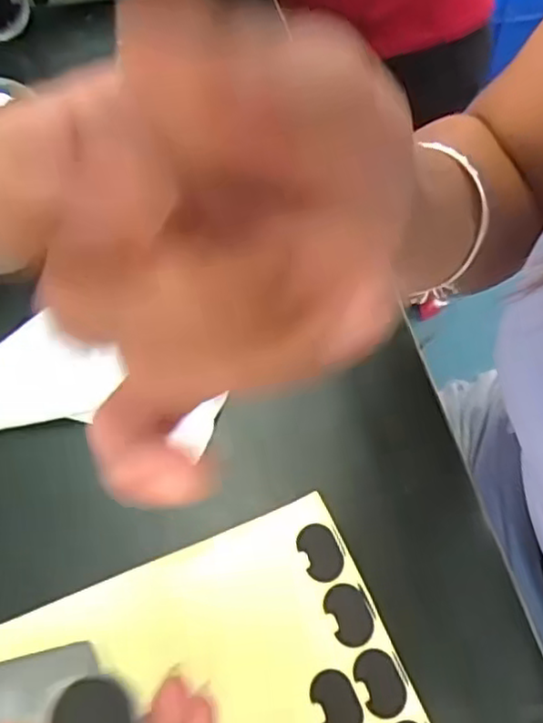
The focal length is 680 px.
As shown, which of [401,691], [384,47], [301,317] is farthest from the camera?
[384,47]

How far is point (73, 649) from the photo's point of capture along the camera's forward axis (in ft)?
0.93

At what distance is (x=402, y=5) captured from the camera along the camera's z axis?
78.1 cm

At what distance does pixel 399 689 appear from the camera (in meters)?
0.31

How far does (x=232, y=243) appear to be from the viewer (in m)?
0.11

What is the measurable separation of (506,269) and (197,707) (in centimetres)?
24.6

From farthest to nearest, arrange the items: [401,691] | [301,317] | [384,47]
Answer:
[384,47] > [401,691] > [301,317]

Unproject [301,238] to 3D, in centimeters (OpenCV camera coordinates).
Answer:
(0.5, -2.1, 11.2)

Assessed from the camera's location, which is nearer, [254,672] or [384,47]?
[254,672]

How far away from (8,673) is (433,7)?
82.6 cm

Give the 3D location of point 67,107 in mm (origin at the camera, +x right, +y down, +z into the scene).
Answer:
(-37, -47, 125)

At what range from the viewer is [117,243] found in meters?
0.11

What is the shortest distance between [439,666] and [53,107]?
304 mm

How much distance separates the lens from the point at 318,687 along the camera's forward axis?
31.4 cm

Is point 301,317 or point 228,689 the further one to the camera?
point 228,689

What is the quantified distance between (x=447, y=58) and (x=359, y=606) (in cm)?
63.6

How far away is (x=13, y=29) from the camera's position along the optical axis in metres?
0.53

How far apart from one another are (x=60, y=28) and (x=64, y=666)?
475mm

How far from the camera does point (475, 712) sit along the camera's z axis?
1.046 feet

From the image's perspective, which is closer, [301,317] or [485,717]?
[301,317]

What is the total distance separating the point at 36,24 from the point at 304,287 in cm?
51.4

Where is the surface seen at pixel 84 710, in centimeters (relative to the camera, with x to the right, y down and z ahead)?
(-4.5, 8.3, 16.4)

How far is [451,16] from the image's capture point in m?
0.84
